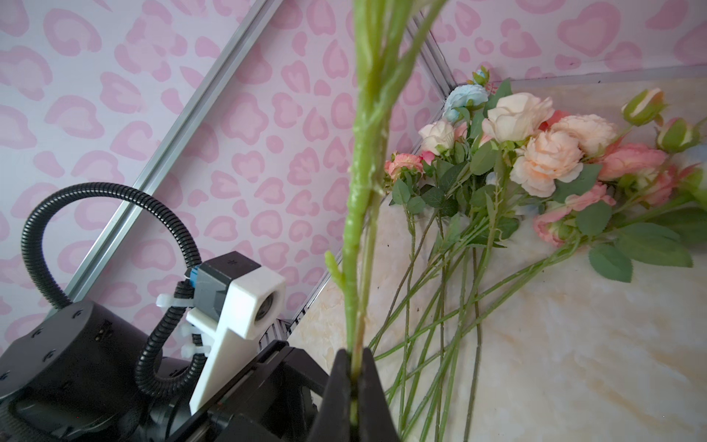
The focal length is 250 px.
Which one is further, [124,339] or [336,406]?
[124,339]

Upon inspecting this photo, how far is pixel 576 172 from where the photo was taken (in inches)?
10.86

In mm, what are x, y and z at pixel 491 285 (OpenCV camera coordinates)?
(194, 83, 344)

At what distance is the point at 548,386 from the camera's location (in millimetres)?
261

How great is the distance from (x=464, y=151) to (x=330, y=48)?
330mm

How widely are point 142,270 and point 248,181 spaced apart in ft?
0.865

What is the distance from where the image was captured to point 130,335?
17.0cm

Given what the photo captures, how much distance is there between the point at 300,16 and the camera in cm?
46.3

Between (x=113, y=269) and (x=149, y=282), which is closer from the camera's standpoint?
(x=113, y=269)

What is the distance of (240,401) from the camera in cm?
15.4

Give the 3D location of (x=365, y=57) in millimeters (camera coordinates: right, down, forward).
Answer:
(4, -42, 68)

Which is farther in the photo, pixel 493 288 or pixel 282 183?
pixel 282 183

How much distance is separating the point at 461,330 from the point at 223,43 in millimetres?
570

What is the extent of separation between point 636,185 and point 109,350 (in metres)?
0.479

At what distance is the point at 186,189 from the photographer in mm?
480

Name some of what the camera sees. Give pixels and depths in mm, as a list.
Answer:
- flowers (536, 153): 282 mm

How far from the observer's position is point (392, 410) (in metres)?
0.357

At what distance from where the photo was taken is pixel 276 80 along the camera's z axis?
48.4 centimetres
